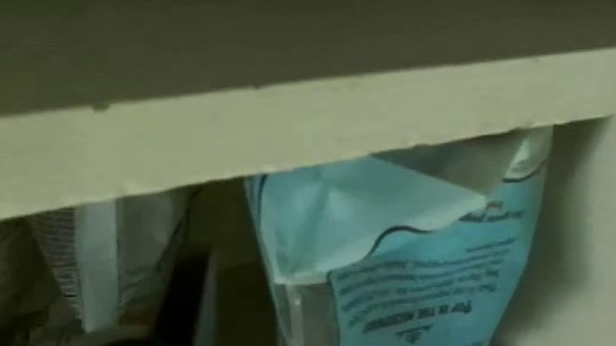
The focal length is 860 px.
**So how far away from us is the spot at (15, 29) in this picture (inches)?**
The camera is 8.2 in from the spot at (15, 29).

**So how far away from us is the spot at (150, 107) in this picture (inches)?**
The camera is 6.6 in from the spot at (150, 107).

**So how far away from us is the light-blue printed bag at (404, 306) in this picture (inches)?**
The camera is 10.4 in from the light-blue printed bag at (404, 306).

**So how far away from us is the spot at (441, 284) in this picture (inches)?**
The camera is 10.6 in from the spot at (441, 284).

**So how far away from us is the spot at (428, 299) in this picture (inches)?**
The camera is 10.6 in from the spot at (428, 299).

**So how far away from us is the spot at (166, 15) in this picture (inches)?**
The camera is 9.4 in from the spot at (166, 15).

